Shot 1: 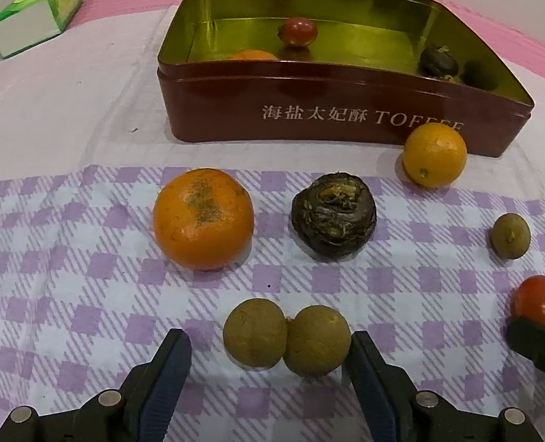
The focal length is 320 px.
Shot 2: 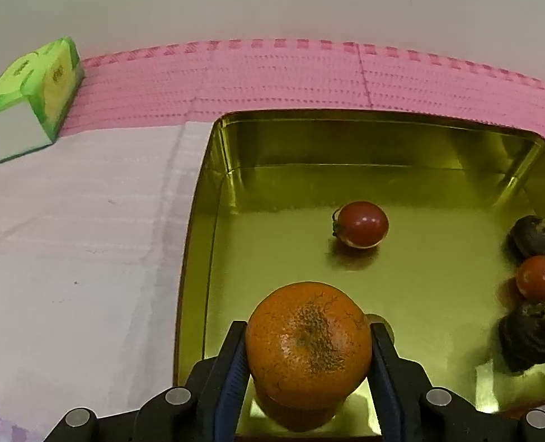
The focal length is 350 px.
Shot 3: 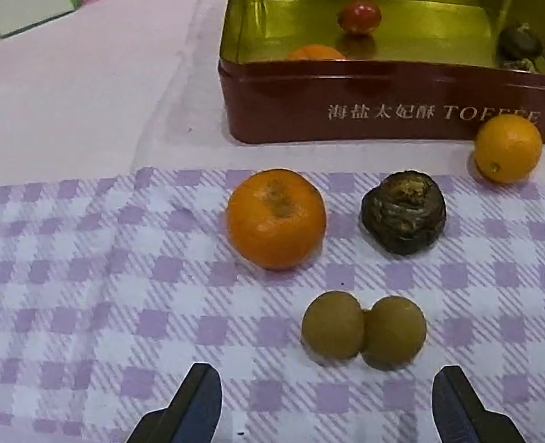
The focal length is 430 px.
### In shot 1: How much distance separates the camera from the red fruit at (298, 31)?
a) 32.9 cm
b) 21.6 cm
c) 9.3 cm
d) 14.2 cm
b

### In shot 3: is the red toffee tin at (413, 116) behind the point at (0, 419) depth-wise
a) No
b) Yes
b

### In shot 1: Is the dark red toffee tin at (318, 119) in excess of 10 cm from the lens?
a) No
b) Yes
b

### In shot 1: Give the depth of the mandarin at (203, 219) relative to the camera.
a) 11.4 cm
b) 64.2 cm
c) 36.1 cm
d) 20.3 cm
a

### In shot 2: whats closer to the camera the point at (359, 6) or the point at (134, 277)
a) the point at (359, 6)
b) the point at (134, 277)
b

